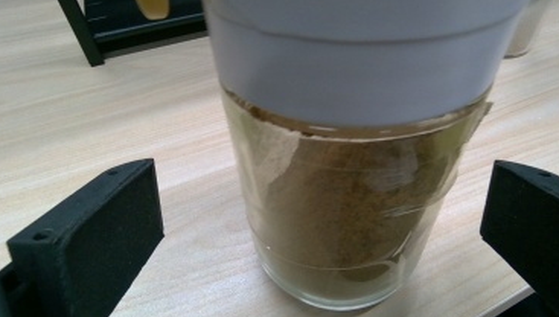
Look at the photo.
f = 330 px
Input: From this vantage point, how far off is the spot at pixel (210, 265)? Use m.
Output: 0.181
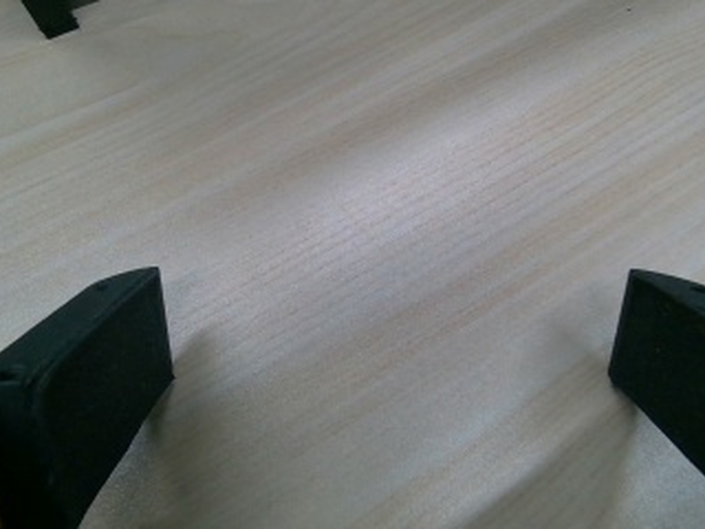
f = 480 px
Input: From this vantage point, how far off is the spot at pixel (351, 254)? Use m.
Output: 0.136
